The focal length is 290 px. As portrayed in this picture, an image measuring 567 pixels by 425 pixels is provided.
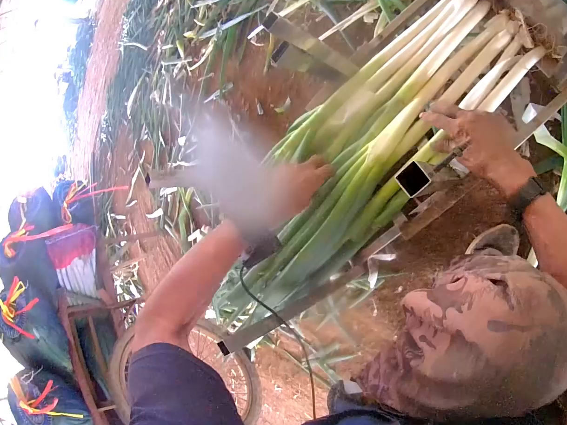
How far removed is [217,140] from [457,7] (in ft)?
3.22

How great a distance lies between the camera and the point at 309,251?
502mm

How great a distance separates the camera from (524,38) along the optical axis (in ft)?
0.91

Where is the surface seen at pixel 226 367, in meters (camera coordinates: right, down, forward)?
(-0.350, 0.846, 1.395)

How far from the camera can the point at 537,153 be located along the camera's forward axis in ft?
1.41

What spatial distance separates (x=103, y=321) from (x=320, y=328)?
105.9 centimetres

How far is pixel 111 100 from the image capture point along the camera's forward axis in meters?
2.21

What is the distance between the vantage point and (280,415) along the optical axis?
1.17m

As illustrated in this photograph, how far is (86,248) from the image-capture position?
100.6cm

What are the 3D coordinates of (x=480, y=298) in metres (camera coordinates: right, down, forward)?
(0.133, 0.062, 0.157)

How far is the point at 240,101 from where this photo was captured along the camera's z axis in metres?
1.02

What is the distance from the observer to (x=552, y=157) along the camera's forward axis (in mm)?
411

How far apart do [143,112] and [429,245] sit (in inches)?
70.94

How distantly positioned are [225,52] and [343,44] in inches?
20.53

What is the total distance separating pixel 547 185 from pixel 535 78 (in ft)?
0.85

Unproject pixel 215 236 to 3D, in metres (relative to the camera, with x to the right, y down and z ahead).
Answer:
(-0.094, 0.033, 0.385)

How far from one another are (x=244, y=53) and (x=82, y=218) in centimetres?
105.7

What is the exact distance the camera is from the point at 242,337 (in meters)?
0.41
